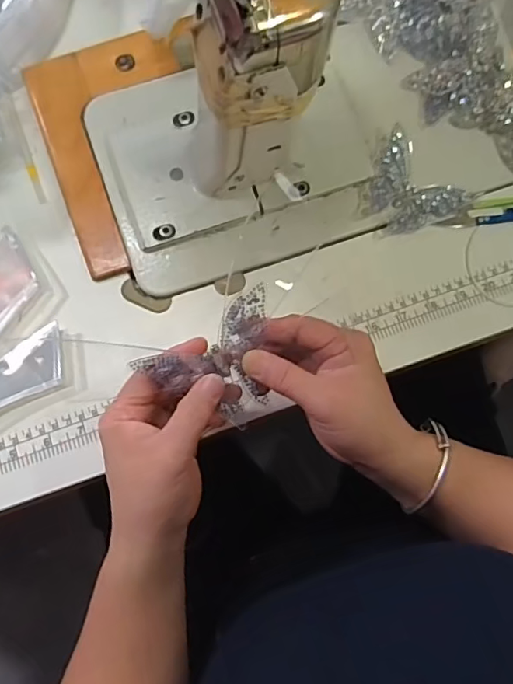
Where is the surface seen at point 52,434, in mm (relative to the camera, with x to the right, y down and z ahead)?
(-151, 69, 391)

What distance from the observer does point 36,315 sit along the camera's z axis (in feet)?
1.35

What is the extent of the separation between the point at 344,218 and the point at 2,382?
0.30 m

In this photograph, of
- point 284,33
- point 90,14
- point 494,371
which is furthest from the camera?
point 494,371

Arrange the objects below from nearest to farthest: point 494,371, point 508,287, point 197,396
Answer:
1. point 197,396
2. point 508,287
3. point 494,371

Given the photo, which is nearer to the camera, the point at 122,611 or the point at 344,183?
the point at 122,611

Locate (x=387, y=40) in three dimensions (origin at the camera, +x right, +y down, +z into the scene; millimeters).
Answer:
(110, -255, 445)

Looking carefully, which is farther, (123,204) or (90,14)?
(90,14)

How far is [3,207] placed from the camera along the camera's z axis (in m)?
0.44

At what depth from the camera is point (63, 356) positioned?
15.99 inches

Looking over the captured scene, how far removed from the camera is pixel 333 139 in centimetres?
43.9

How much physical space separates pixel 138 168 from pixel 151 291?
0.10 meters

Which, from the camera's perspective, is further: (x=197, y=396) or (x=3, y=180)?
(x=3, y=180)

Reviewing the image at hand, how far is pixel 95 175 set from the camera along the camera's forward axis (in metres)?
0.43

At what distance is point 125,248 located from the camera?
42.2 centimetres

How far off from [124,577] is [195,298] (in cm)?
20.6

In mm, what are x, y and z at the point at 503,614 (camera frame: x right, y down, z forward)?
(129, 143, 277)

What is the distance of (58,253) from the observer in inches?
16.74

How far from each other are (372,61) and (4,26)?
1.018 feet

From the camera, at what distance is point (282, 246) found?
42.8 centimetres

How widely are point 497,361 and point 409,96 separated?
347 millimetres

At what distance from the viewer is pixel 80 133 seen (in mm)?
432

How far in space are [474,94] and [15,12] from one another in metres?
0.39
